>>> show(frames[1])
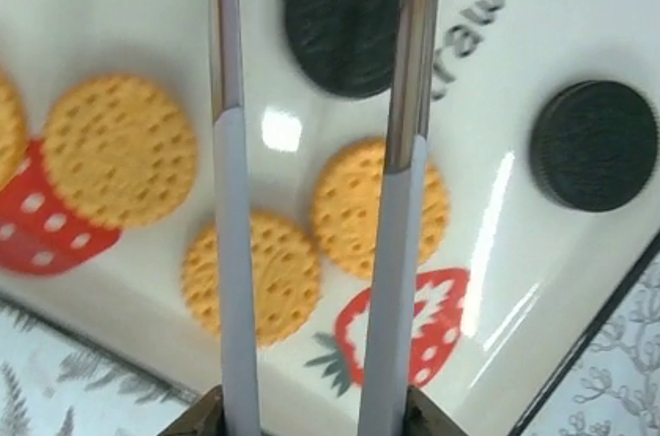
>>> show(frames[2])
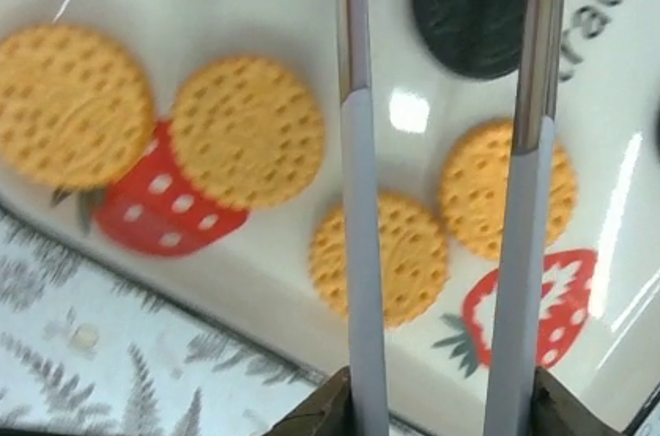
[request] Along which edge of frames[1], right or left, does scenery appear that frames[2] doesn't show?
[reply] right
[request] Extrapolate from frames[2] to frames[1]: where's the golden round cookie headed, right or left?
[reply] left
